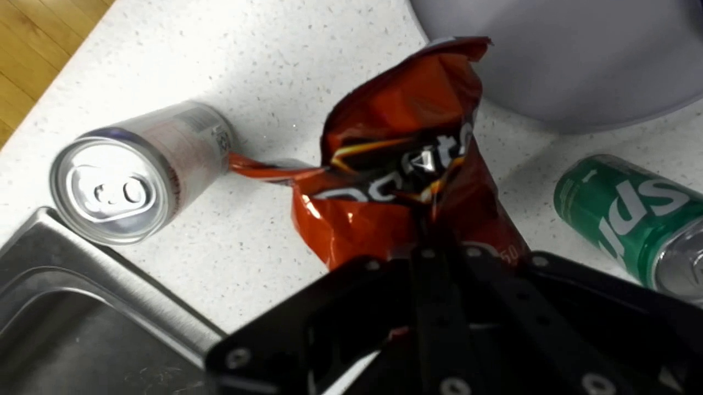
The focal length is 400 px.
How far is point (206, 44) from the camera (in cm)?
25.9
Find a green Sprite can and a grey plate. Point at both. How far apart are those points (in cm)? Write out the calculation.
Green Sprite can: at (630, 210), depth ≈ 21.9 cm
Grey plate: at (591, 63), depth ≈ 26.0 cm
Gap across the image ≈ 9.3 cm
Depth gap = 26.0 - 21.9 = 4.1 cm
Total distance = √(gap across the image² + depth gap²) = √(9.3² + 4.1²) = 10.2 cm
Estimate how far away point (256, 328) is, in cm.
9.4
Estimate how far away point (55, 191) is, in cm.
18.4
